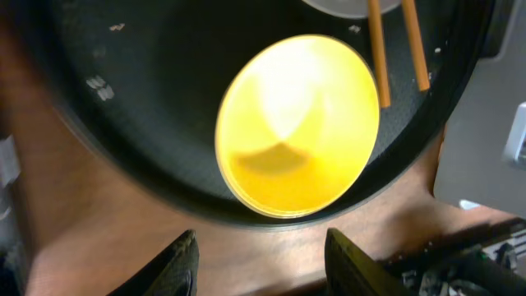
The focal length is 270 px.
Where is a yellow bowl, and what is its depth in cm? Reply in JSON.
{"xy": [298, 118], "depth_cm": 21.5}
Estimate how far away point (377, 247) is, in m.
0.325
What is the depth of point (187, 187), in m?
0.200
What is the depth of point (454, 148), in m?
0.302
